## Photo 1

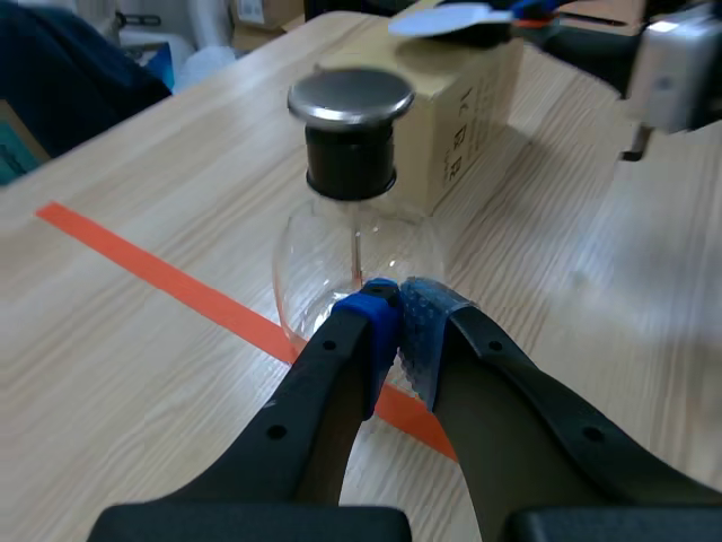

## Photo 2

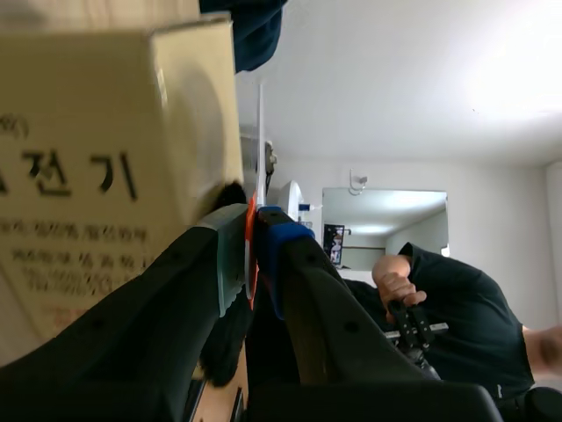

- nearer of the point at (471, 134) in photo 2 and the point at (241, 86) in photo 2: The point at (241, 86) in photo 2.
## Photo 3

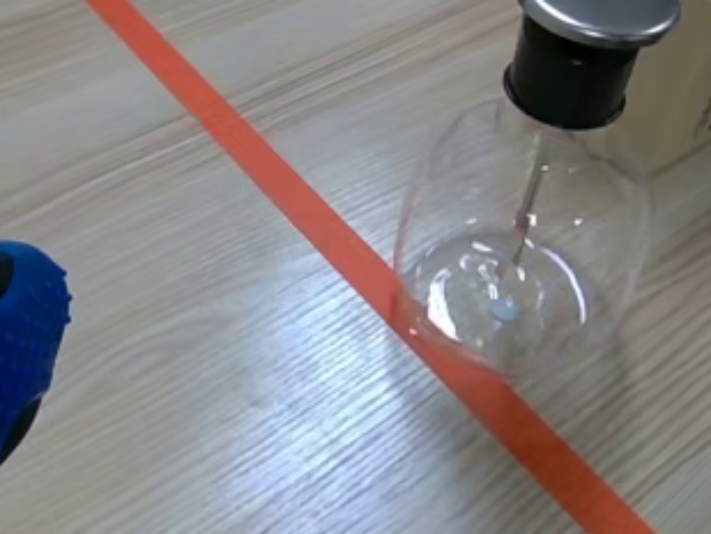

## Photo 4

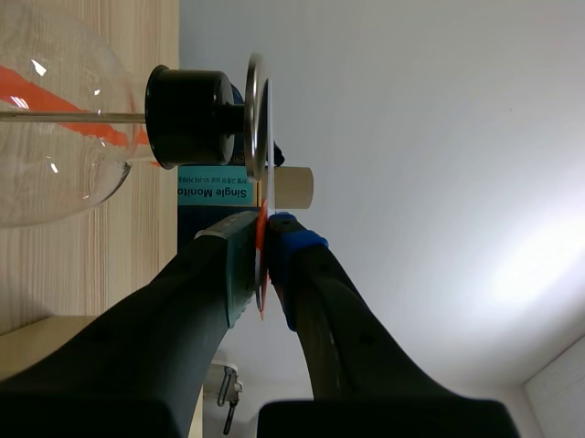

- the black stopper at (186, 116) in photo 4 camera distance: 12.3 centimeters.
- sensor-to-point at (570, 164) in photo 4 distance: 115.3 centimeters.
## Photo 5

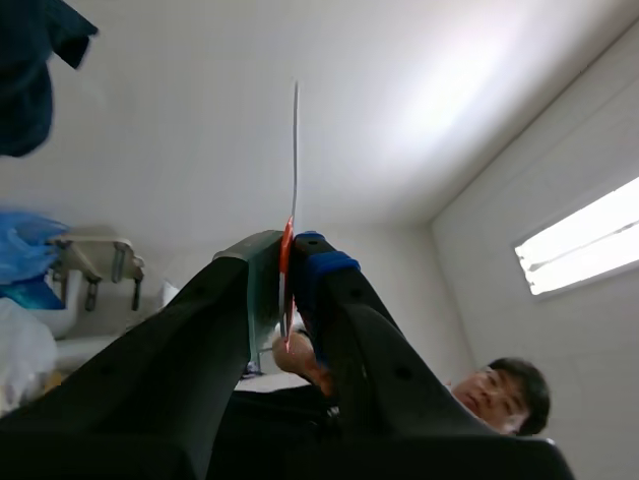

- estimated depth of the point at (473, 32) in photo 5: 123.5 centimeters.
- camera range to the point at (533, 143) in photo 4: 111.0 centimeters.
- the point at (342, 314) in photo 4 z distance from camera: 7.1 centimeters.
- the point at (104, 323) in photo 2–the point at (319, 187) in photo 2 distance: 250.2 centimeters.
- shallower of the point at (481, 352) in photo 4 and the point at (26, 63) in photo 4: The point at (26, 63) in photo 4.
